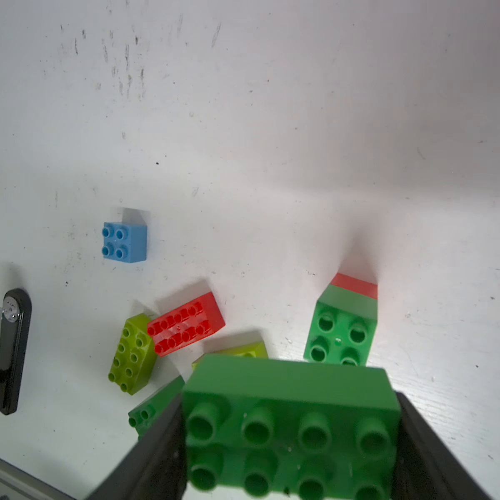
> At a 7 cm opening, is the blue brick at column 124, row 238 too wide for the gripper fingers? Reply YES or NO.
NO
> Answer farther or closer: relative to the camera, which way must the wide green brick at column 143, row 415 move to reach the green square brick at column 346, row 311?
closer
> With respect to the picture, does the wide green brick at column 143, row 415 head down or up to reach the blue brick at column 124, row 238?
up
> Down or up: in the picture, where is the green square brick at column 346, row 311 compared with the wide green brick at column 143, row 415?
up
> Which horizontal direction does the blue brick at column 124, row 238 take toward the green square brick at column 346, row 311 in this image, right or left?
right
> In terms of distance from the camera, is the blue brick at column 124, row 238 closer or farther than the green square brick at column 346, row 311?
farther
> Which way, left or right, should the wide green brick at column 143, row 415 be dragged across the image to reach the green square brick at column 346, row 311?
right
